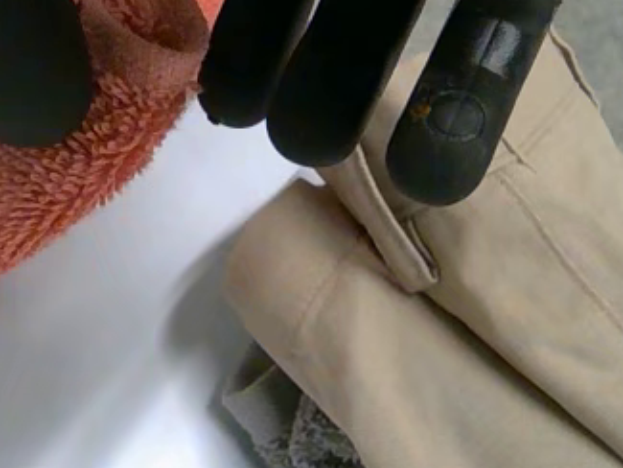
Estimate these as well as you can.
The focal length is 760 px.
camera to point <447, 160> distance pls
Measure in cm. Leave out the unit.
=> 11.2
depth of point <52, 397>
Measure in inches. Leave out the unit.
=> 8.5
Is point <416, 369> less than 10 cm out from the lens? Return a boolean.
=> false
